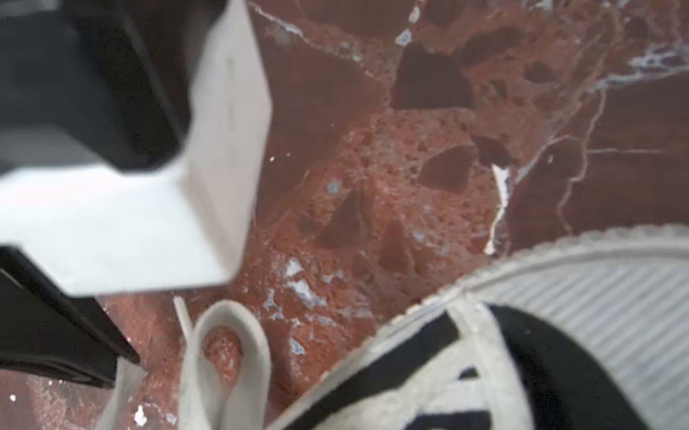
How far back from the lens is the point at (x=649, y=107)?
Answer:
17.5cm.
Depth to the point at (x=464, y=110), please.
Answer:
18.8cm.
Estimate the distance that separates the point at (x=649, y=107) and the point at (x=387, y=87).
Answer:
7.2cm.
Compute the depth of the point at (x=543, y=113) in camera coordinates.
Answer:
18.1cm.
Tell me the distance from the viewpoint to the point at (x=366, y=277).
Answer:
17.3cm.
